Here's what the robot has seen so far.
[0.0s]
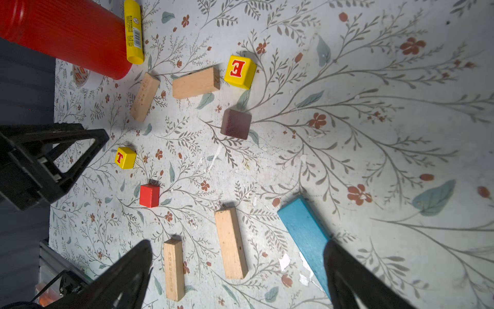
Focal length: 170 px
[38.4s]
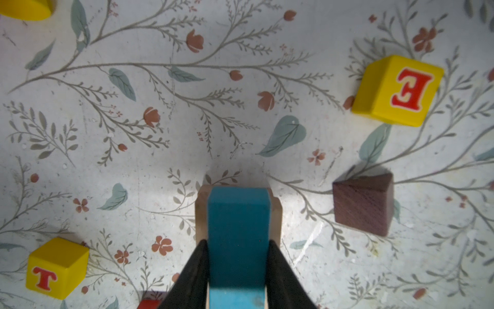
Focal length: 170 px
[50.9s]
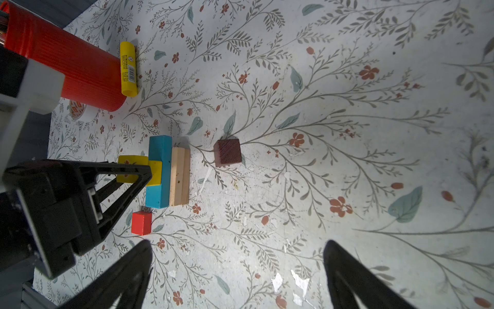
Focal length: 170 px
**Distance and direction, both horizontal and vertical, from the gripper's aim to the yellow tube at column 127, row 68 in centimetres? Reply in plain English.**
Jog 20.3 centimetres left and 7.1 centimetres up.

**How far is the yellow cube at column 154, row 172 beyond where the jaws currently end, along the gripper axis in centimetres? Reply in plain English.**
Looks like 12.1 centimetres.

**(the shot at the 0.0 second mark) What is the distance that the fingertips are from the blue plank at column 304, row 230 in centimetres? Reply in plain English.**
Something like 10.3 centimetres.

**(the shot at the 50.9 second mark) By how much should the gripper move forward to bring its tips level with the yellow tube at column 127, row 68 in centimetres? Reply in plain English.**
29.5 centimetres from the fingertips.

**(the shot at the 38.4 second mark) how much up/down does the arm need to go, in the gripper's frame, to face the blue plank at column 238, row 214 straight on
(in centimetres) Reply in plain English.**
That's 2.8 centimetres up, gripper frame.

